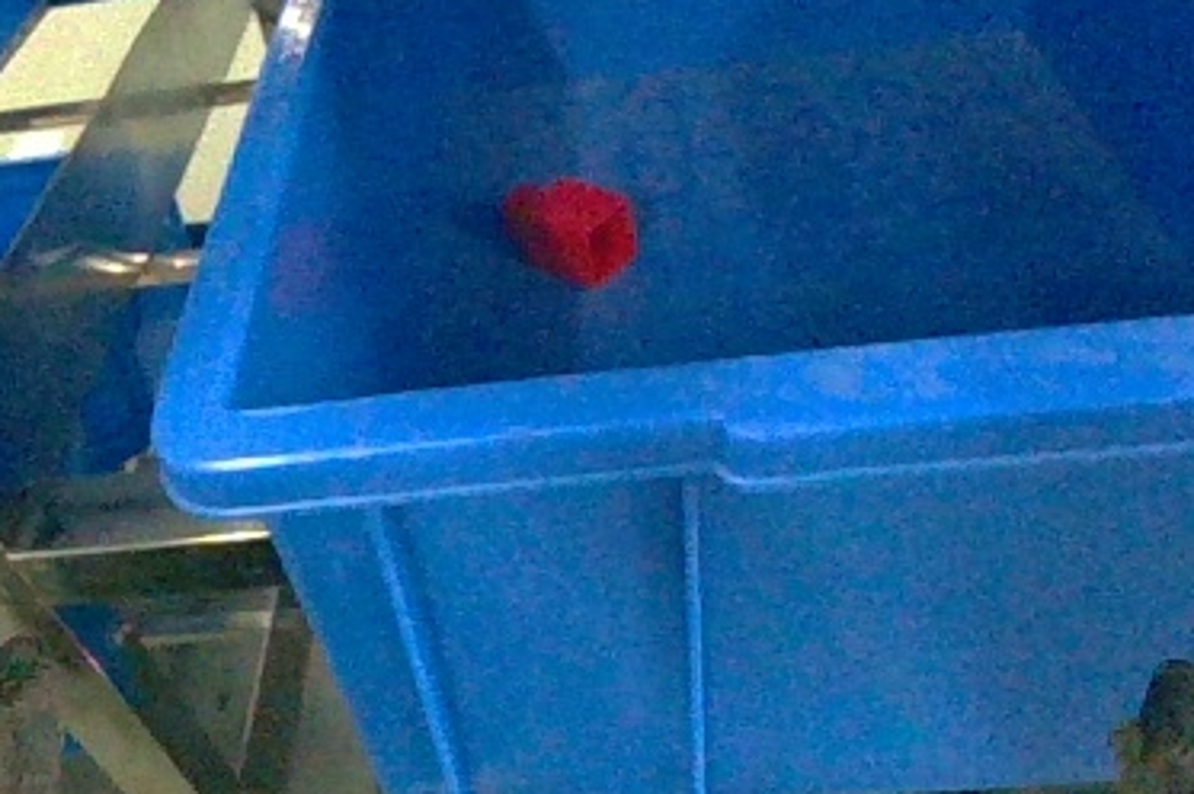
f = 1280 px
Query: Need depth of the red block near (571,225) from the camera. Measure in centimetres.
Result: 55.6 centimetres
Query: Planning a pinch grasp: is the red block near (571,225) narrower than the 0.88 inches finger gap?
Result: no
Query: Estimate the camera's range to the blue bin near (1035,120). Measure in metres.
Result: 0.626 metres
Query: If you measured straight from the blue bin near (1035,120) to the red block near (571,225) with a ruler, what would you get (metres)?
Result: 0.252 metres
